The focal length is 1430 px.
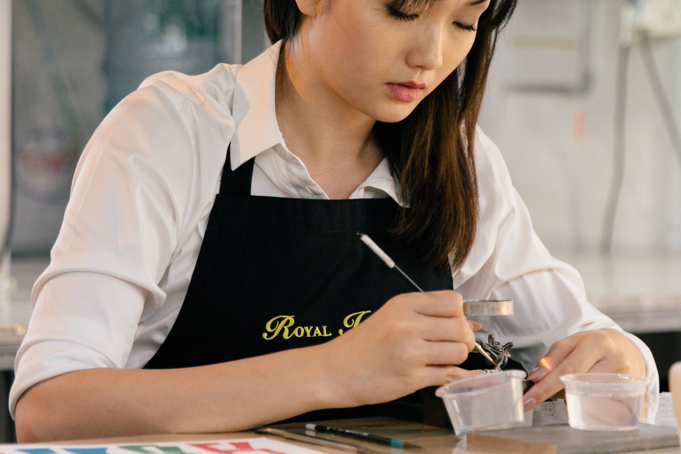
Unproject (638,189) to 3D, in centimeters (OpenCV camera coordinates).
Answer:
(89, -11, 426)

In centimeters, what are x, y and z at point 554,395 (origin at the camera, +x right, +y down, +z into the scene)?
(23, 18, 151)

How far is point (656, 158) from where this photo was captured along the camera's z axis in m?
4.26

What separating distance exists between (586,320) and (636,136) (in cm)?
259

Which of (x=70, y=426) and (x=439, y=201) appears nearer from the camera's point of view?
(x=70, y=426)

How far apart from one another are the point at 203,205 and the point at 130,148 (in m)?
0.11

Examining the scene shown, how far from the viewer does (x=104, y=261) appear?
4.96 feet

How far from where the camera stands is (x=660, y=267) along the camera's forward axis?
393 cm

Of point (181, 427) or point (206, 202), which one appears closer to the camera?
point (181, 427)

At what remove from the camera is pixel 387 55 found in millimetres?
1606

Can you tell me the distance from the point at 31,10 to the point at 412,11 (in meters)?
1.95

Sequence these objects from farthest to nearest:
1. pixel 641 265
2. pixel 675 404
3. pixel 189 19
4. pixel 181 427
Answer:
pixel 641 265, pixel 189 19, pixel 181 427, pixel 675 404

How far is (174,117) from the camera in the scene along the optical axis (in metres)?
1.65

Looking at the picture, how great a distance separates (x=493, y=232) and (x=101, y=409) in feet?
2.03

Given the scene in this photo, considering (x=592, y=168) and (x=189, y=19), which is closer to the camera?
(x=189, y=19)

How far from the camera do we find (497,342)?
1.57m

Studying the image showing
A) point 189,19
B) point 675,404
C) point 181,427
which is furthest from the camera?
point 189,19

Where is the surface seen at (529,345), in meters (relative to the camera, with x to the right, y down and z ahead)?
(0.24, 0.15, 1.78)

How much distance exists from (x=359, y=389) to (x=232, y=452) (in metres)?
0.17

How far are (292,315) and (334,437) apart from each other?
1.21 feet

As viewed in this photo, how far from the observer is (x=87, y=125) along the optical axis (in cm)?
340

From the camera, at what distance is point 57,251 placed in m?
1.54

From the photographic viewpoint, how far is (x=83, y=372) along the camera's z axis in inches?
56.0
